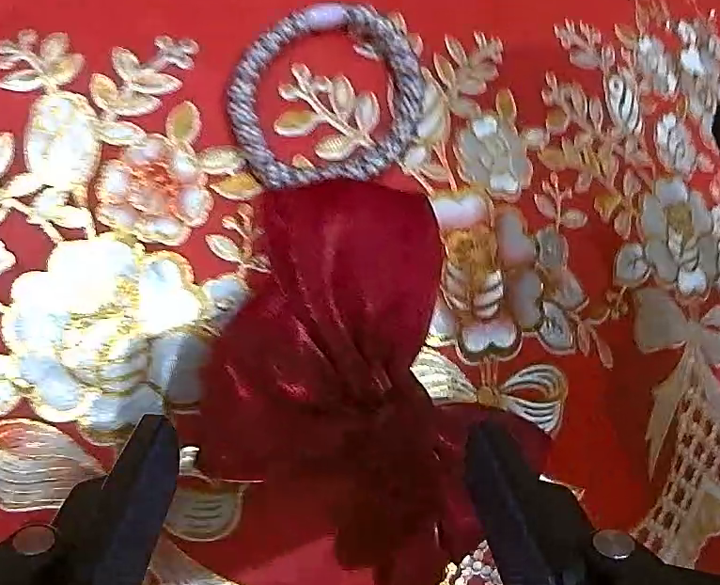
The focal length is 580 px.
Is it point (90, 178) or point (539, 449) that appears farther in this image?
point (539, 449)

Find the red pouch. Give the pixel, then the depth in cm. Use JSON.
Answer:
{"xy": [347, 318], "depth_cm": 13.3}

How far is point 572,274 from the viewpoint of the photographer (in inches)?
7.24

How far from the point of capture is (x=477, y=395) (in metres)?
0.167

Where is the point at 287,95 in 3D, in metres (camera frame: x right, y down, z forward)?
(-0.020, -0.056, 0.156)

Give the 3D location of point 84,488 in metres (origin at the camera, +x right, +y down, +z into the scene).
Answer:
(-0.048, 0.034, 0.089)

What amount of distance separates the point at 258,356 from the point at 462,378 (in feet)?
0.223

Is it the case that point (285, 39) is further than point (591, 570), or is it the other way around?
point (285, 39)

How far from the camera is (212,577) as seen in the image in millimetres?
135

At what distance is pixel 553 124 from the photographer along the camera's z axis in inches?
7.43

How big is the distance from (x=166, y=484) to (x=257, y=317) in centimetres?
4.2

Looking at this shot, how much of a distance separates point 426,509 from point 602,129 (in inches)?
5.86

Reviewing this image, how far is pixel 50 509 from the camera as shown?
123mm

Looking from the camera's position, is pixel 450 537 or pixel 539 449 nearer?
pixel 450 537

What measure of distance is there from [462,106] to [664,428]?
0.138 m

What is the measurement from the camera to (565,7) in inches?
7.89

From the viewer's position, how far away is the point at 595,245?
7.44 inches

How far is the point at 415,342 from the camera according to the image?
5.57 inches
